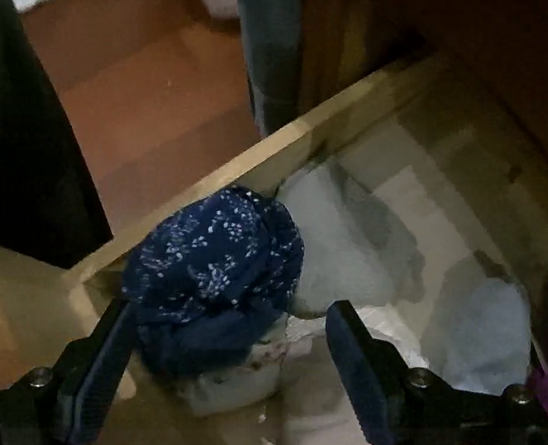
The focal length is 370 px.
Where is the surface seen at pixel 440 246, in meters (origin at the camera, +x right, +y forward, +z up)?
(0.115, 0.233, -0.017)

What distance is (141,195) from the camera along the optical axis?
530 mm

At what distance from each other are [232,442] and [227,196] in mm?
155

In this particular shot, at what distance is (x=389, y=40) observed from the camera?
0.593ft

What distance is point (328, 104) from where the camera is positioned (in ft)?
0.625

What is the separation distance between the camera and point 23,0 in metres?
0.637

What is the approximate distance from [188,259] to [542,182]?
0.271 m

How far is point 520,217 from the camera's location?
23.5 cm

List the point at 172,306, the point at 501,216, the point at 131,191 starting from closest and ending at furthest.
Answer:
the point at 172,306 < the point at 501,216 < the point at 131,191

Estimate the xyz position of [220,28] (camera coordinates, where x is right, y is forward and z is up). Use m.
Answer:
(-0.095, 0.631, 0.376)

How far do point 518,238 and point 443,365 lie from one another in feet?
0.361

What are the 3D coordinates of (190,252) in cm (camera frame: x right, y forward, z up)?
(-3.5, 15.2, -1.3)

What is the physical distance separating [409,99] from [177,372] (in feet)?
0.768

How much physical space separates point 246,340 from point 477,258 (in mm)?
172

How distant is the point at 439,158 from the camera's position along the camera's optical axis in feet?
0.816

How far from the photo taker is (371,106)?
212 mm

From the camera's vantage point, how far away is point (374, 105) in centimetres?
21.3

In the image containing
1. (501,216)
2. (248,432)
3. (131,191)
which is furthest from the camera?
(131,191)

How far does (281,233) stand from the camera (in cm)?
16.6

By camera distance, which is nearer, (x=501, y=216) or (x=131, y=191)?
(x=501, y=216)

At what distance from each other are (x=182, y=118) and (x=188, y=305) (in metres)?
0.477

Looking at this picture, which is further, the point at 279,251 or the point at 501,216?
the point at 501,216

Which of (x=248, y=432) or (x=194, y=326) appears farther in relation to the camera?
(x=248, y=432)
